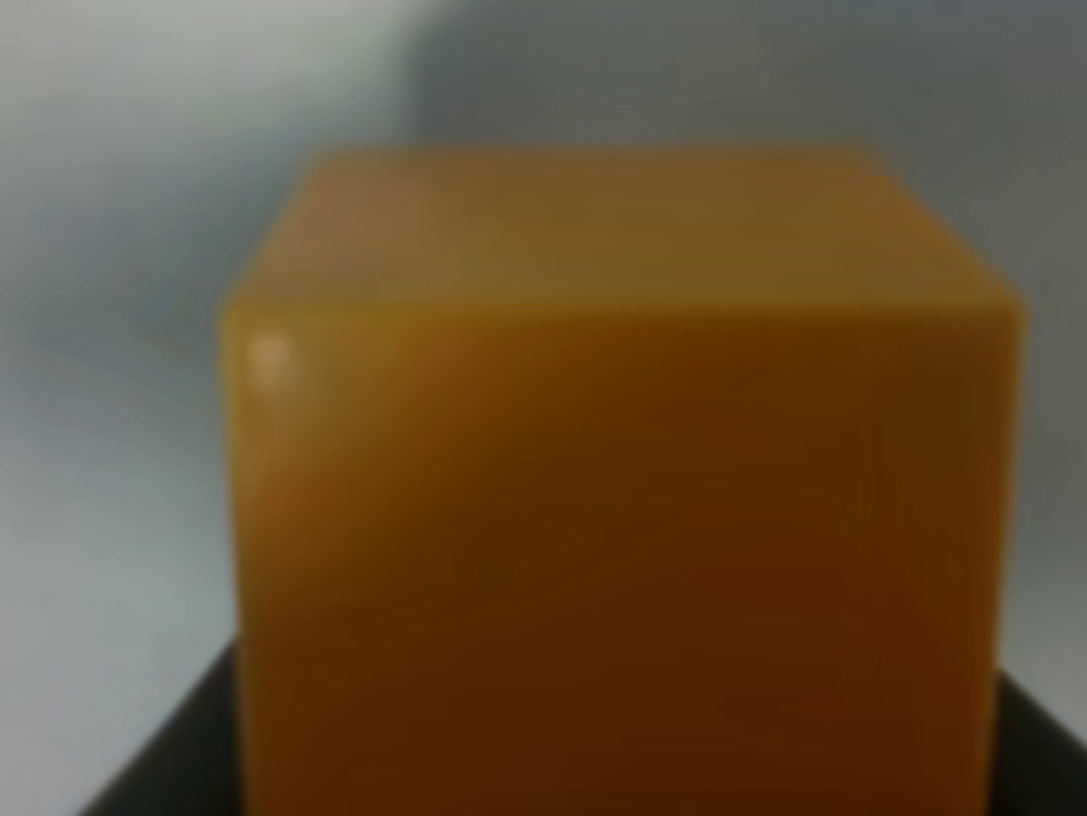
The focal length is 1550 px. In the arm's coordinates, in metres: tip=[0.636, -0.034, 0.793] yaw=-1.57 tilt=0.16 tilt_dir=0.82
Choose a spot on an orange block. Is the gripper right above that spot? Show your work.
Orange block: at (620, 446)
Spot straight below the gripper: (551, 689)
Error right in the image ≈ 0.005 m
Error up in the image ≈ 0.030 m
Image right, in the arm's axes = (cos(yaw), sin(yaw)) = (cos(-1.57), sin(-1.57)) = (0.001, -1.000)
Image up, in the arm's axes = (-sin(yaw), cos(yaw)) = (1.000, 0.001)
Move = error right × image right + error up × image up = 0.005 × (0.001, -1.000) + 0.030 × (1.000, 0.001) = (0.030, -0.005) m
Target = tip + move = (0.636, -0.034) + (0.030, -0.005) = (0.666, -0.039) m
Distance to move = √(0.030² + (-0.005)²) = 0.030 m
Lined up (within 0.02 m)? 0.030 ≥ 0.02, so no
